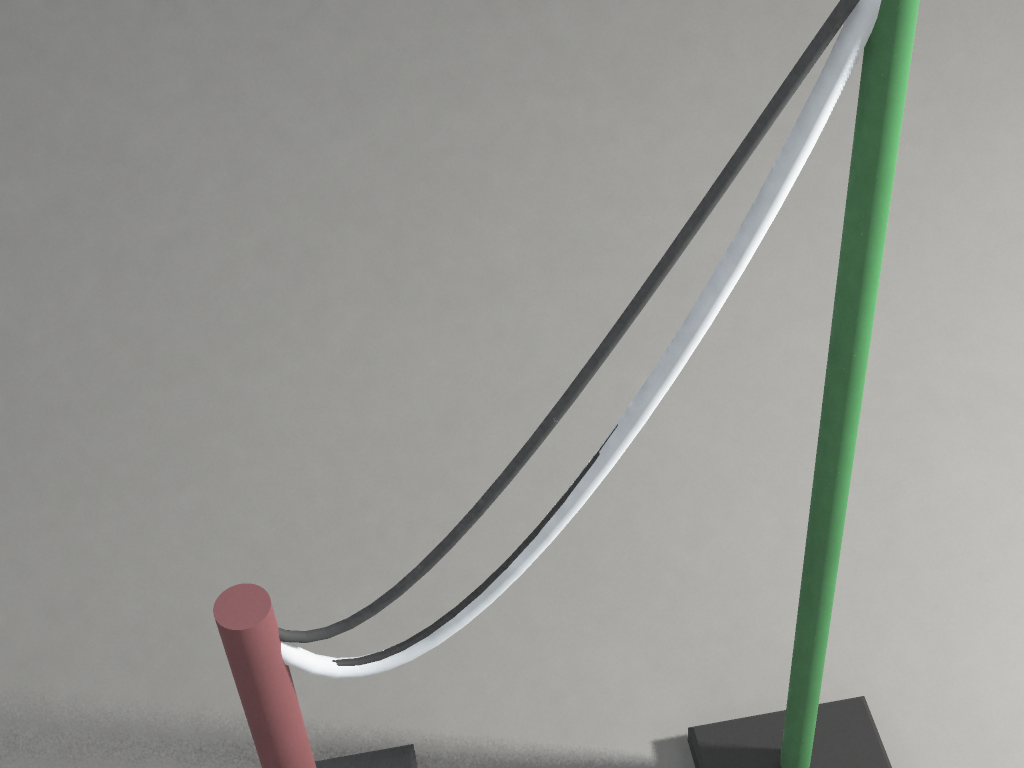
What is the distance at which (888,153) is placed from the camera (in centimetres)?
45.2

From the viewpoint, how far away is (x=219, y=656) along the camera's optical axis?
30.24 inches

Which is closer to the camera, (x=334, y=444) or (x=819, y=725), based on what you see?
(x=819, y=725)

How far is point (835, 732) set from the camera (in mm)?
702

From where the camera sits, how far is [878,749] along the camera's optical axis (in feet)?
2.28

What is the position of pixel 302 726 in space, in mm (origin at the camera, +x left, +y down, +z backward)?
(80, 130, -606)

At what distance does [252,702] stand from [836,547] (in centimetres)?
22.0

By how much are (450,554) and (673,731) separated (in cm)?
15.0

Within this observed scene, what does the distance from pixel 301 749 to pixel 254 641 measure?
3.01 inches

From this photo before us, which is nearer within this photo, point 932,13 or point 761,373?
point 761,373

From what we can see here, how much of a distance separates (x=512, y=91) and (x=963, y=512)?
0.45 meters

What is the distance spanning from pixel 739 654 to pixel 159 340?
15.37 inches

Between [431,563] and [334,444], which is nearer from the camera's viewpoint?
[431,563]

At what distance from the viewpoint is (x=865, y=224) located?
0.47 metres

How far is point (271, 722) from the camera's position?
1.930ft

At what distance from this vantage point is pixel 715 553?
2.609 ft

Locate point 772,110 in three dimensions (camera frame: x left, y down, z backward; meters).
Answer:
(-0.072, -0.076, -0.440)

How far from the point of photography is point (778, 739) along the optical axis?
70.2 centimetres

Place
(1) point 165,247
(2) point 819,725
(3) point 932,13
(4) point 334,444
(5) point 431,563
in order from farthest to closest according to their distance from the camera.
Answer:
(3) point 932,13 > (1) point 165,247 > (4) point 334,444 > (2) point 819,725 > (5) point 431,563

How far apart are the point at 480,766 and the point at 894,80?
40.0 centimetres

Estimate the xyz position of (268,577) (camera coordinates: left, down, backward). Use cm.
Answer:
(12.2, 9.7, -80.0)

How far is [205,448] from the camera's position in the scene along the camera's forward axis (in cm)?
86.5

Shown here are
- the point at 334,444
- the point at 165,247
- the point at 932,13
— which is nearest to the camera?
the point at 334,444
